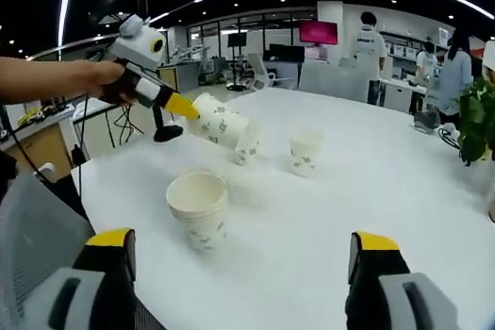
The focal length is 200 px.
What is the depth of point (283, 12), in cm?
495.2
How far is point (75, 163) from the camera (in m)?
1.535
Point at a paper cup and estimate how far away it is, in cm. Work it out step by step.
Pixel: (220, 125)
Opposite edges: (214, 143), (235, 111)
Span in the image = √((235 − 214)² + (143 − 111)²) = 38 px
Physical span ≈ 5.5 cm
Depth = focal length × physical span / span in the image = 200 × 5.5 / 38 = 28.9 cm
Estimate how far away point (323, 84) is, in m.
1.112
